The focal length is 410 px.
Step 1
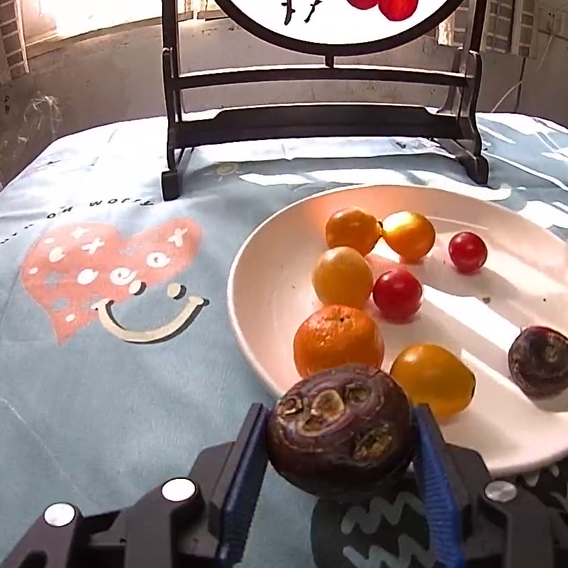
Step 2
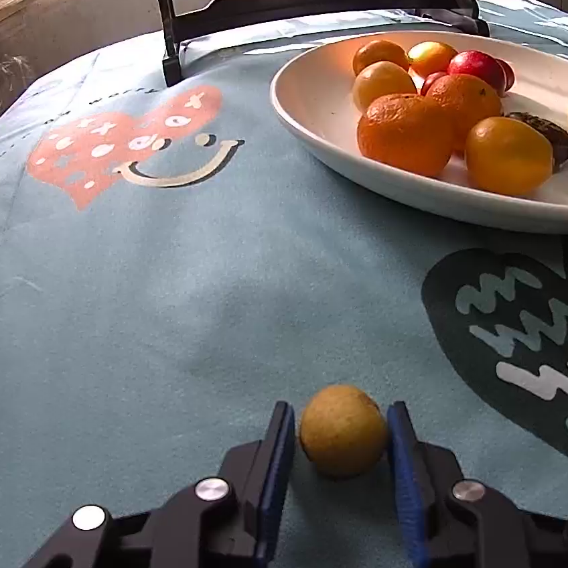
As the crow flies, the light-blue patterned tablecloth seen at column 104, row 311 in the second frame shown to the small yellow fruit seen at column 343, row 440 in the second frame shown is 12 cm.
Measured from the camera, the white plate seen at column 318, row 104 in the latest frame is 24 cm away.
